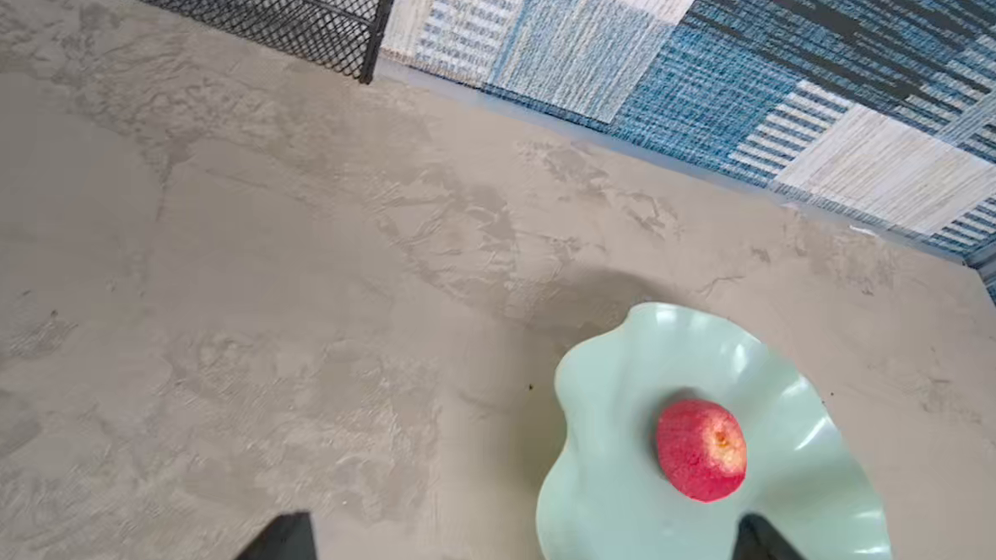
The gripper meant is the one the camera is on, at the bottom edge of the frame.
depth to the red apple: 34.3 centimetres
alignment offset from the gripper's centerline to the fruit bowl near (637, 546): Right 7.1 centimetres, down 22.0 centimetres
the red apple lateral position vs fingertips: Right 11.1 centimetres
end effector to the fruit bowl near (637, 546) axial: 15.7 centimetres
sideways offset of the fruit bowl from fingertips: Right 7.1 centimetres
